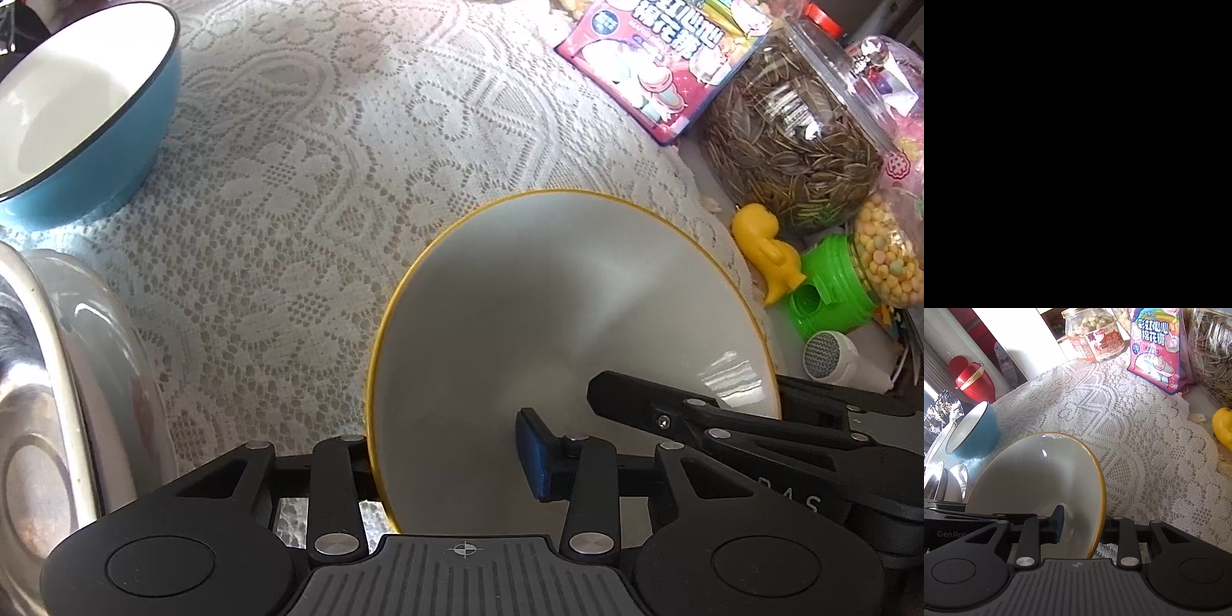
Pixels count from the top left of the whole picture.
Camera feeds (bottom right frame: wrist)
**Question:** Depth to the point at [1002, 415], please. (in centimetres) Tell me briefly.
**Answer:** The point at [1002, 415] sits about 41.2 cm away.

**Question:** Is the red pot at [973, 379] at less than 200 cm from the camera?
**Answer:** Yes.

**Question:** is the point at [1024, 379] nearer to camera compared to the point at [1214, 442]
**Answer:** No.

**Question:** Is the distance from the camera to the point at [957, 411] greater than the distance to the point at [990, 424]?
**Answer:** Yes.

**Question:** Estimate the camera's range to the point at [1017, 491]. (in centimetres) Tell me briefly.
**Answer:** Roughly 16.7 cm.

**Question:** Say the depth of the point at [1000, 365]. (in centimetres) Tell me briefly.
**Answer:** I'd say 158.2 cm.

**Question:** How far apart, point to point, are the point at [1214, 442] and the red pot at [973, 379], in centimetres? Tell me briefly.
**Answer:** Just about 150.9 cm.

